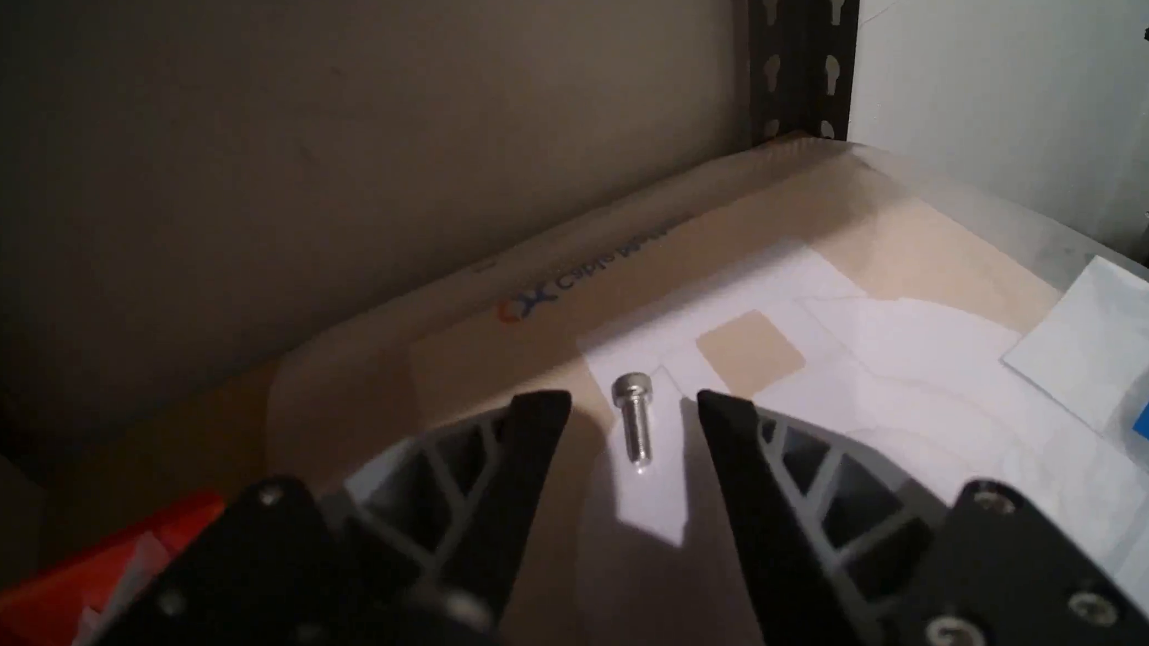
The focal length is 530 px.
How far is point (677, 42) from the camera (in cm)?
25.7
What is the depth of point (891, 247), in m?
0.167
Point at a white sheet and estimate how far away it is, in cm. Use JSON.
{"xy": [832, 400], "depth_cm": 13.1}
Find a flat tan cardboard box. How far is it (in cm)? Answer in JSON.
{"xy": [361, 393], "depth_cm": 16.0}
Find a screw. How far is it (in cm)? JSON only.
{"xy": [634, 416], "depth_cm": 13.7}
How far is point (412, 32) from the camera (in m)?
0.201
